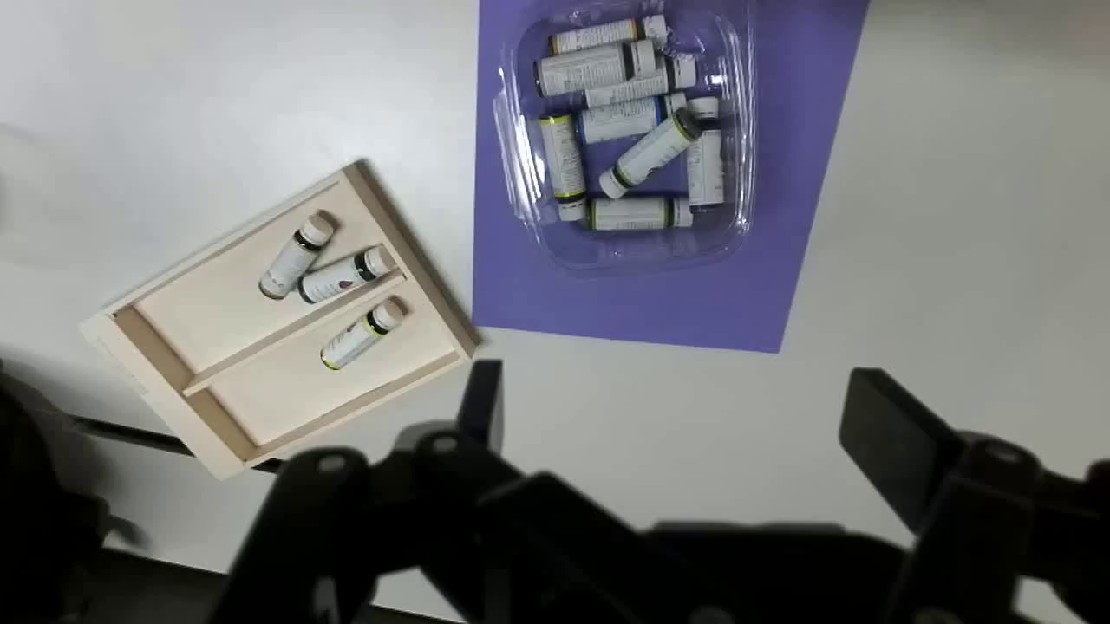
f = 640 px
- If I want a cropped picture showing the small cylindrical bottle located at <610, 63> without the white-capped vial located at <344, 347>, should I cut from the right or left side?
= left
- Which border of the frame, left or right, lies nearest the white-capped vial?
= left
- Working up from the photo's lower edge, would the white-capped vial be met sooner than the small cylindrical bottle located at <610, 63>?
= yes
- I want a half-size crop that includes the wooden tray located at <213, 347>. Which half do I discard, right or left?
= right
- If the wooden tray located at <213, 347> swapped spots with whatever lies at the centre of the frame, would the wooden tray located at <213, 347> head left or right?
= right
